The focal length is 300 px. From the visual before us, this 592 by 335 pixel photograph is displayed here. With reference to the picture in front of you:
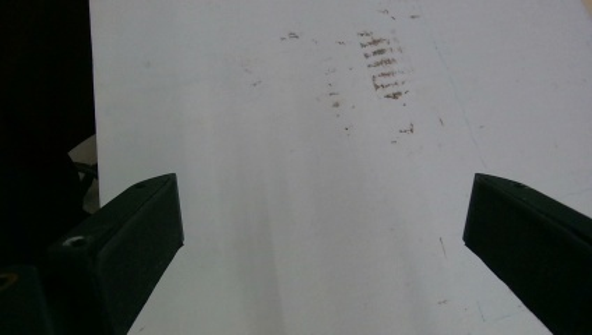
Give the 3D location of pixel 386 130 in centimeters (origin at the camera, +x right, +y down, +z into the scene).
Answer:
(7.6, -3.1, 25.5)

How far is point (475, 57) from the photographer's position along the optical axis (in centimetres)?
29.2

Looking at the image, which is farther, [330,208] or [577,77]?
[577,77]

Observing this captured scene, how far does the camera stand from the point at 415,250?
9.03 inches

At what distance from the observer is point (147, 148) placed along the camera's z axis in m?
0.222

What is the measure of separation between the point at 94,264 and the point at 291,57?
0.236m

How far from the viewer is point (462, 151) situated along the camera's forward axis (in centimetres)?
26.0

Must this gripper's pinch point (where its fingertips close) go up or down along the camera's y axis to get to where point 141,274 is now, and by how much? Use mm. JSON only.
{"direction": "down", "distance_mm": 19}

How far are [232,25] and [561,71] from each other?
32.6 centimetres

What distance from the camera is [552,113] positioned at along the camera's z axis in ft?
0.939

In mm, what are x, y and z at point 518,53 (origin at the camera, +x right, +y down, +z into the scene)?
(223, -114, 301)

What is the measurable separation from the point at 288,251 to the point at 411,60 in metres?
0.204

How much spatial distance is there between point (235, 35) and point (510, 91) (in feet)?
0.855

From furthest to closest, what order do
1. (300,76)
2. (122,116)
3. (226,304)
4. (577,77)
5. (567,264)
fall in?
(577,77) → (300,76) → (122,116) → (226,304) → (567,264)

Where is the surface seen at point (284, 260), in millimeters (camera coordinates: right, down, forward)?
(-8, 66, 214)

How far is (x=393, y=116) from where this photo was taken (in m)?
0.259

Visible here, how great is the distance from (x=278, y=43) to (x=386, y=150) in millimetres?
130

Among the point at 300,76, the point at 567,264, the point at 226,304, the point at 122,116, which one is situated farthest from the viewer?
the point at 300,76

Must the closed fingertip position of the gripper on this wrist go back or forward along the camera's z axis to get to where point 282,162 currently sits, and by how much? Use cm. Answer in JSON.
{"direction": "forward", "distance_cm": 12.1}

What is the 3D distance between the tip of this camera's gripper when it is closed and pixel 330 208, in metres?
0.120

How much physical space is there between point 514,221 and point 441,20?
11.39 inches

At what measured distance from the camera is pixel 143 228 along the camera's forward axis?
0.073 meters

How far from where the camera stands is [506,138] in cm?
27.1

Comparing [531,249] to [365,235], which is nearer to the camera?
[531,249]

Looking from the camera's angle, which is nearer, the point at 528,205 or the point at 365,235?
the point at 528,205

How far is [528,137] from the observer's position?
0.275m

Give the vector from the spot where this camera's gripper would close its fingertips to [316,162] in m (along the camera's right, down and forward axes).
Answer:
(0.007, -0.010, 0.125)
